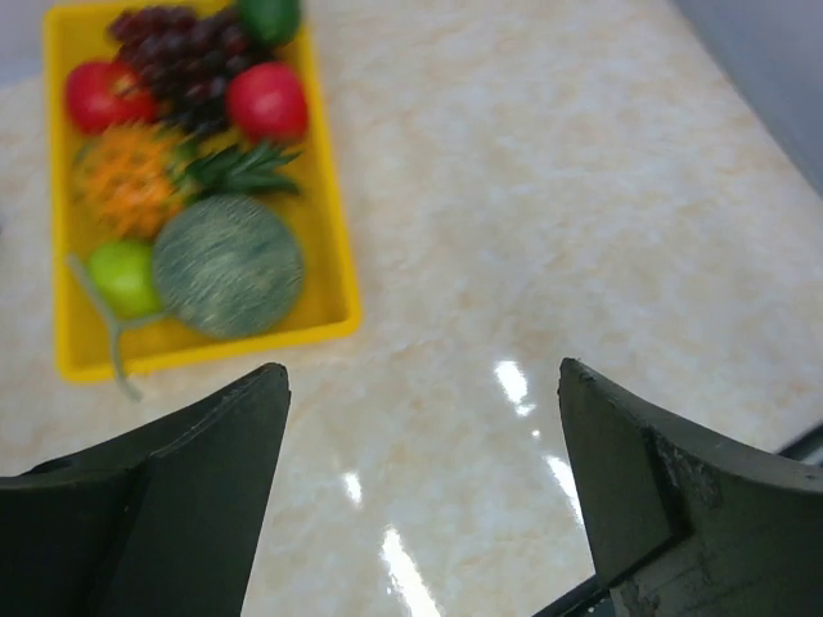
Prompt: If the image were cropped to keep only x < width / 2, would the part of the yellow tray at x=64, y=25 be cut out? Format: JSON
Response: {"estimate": "no"}

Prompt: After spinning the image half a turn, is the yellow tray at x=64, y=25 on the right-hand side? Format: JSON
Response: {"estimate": "yes"}

